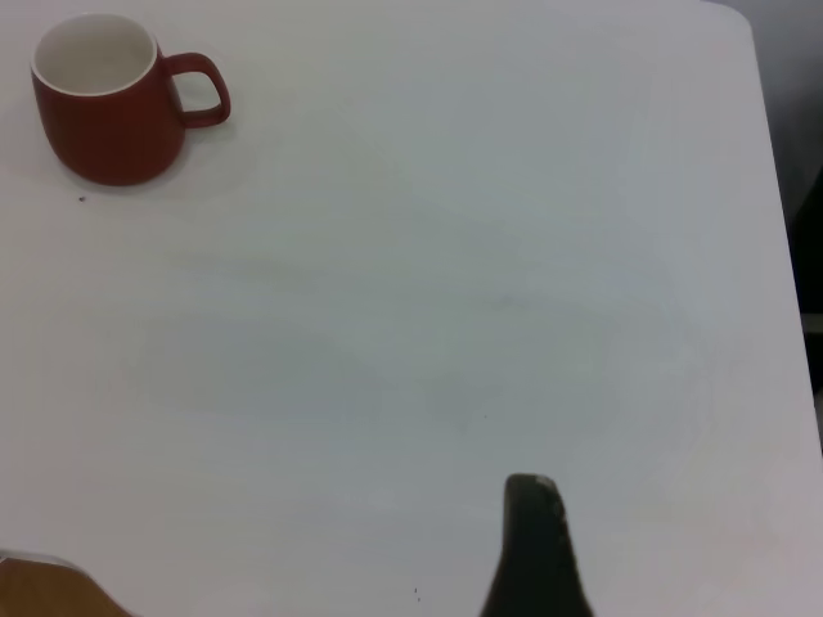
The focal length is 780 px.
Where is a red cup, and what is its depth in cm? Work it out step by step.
Location: (103, 116)
Endpoints: (51, 147), (162, 53)
Size in the image = sqrt((162 - 51)^2 + (147 - 53)^2) = 145 px
Physical size: about 10.2 cm
Depth = focal length * physical size / size in the image = 780 * 10.2 / 145 = 54.9 cm
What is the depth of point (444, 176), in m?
0.60
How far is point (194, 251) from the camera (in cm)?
54.7
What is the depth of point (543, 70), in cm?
66.2
